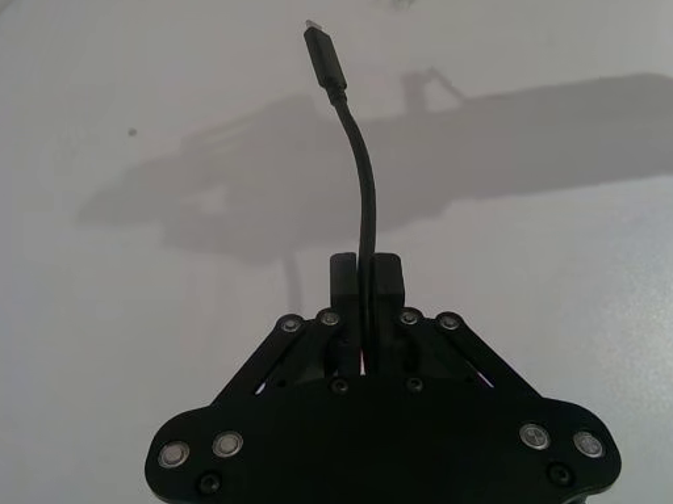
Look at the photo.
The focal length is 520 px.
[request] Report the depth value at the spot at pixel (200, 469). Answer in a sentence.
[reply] The distance between the camera and the spot at pixel (200, 469) comes out to 4.0 inches.
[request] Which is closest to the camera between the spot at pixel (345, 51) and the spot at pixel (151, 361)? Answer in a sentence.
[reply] Comparing how far the spot at pixel (345, 51) and the spot at pixel (151, 361) are from the camera, the nearer is the spot at pixel (151, 361).
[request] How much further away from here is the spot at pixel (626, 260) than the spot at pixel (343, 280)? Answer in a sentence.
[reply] How much farther the spot at pixel (626, 260) is than the spot at pixel (343, 280) from the camera: 2.6 inches.
